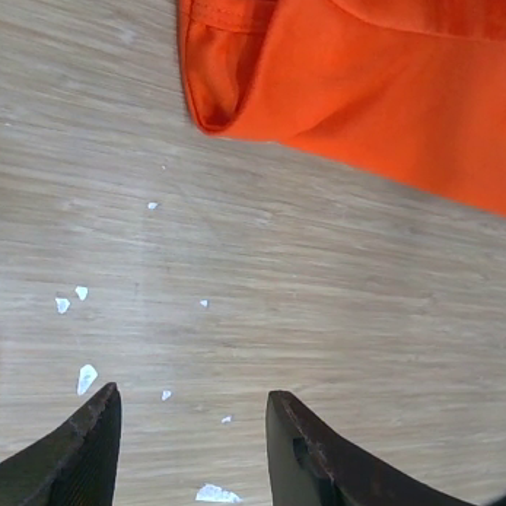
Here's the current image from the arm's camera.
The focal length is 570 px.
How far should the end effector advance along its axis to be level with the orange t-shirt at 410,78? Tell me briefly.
Roughly 20.8 centimeters.
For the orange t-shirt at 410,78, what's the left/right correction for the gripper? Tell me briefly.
11.0 centimeters right, roughly.
